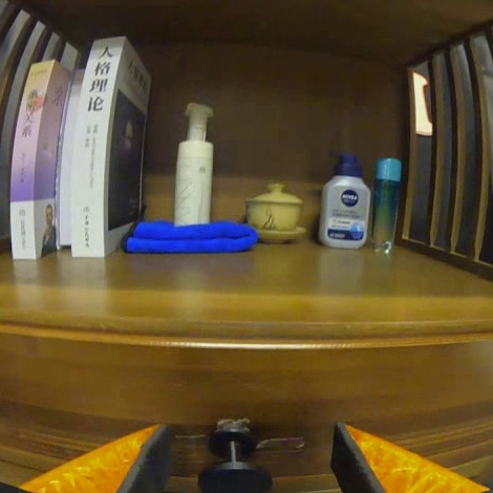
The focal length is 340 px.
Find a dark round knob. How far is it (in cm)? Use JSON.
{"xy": [234, 476], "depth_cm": 13.3}
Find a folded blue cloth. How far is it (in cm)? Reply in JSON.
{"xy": [191, 237], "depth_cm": 33.3}
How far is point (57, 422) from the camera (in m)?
0.162
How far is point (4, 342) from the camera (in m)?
0.148
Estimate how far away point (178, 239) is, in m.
0.331
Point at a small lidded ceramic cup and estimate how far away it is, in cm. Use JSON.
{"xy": [275, 212], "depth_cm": 39.5}
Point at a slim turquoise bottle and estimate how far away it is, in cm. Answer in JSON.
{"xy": [386, 201], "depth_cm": 41.4}
